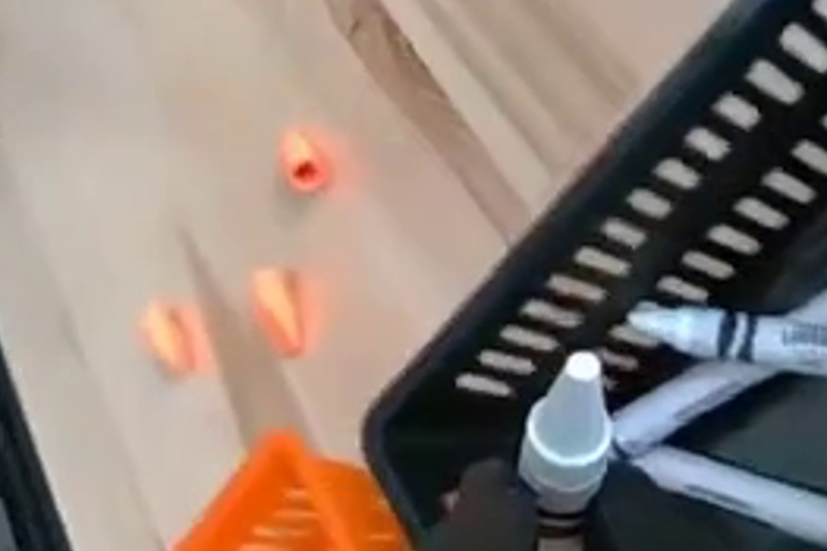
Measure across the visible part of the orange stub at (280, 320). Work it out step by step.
Actual size ≈ 2.6 cm
Opposite edges: (273, 267), (285, 354)
Size in pixels = √((285 - 273)² + (354 - 267)²) = 88 px
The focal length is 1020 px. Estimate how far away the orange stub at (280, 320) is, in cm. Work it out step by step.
Distance = focal length · actual size / size in pixels = 1020 · 2.6 / 88 = 30.1 cm
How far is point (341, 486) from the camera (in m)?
0.209
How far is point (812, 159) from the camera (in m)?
0.176
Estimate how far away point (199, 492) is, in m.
0.319
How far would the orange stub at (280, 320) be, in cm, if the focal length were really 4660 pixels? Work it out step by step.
Distance = focal length · actual size / size in pixels = 4660 · 2.6 / 88 = 137.7 cm
